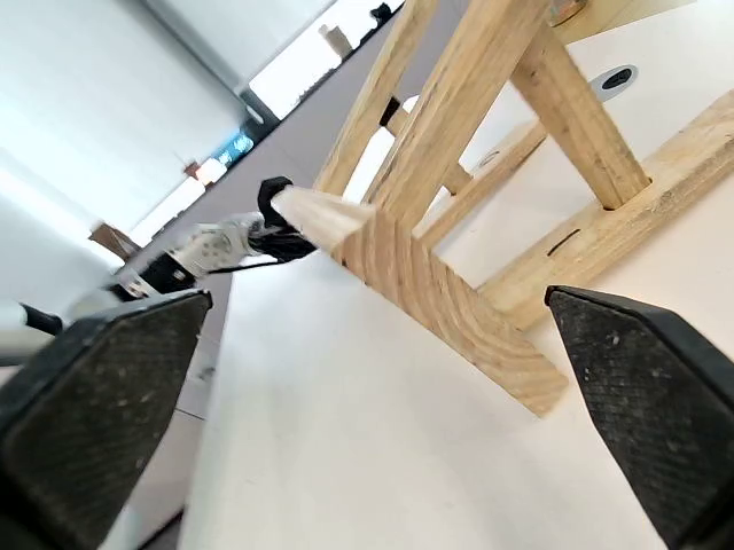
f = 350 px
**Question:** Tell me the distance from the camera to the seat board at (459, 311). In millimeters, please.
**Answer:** 150 millimetres

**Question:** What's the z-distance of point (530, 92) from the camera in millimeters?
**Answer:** 174 millimetres

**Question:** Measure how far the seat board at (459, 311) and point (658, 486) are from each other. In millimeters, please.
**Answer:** 93 millimetres

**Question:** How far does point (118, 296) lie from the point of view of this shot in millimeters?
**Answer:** 431 millimetres

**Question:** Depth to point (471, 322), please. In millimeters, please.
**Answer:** 154 millimetres

